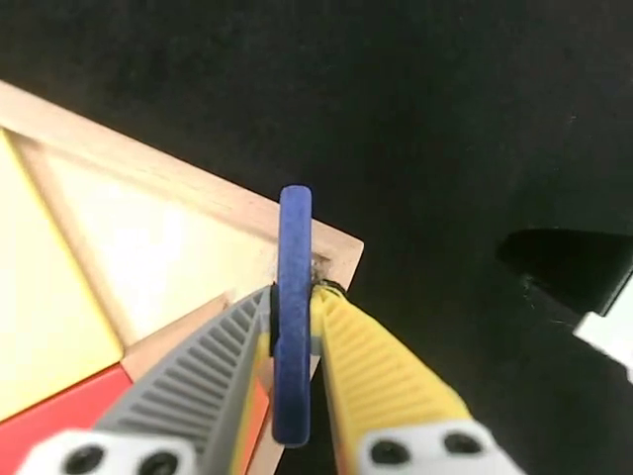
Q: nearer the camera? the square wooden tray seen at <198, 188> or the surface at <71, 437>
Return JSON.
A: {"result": "surface at <71, 437>"}
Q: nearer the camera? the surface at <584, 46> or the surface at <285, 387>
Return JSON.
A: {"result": "surface at <285, 387>"}
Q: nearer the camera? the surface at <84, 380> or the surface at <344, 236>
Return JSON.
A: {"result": "surface at <84, 380>"}
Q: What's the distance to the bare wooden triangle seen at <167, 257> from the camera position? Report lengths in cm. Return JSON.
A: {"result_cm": 13.2}
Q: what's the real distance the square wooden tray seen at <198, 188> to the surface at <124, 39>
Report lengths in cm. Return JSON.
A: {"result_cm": 4.5}
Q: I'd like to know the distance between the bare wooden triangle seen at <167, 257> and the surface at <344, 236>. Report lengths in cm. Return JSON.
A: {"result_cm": 5.6}
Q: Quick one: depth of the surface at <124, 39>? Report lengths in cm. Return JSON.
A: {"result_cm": 12.6}
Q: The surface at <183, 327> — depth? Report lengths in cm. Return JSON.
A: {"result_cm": 13.6}
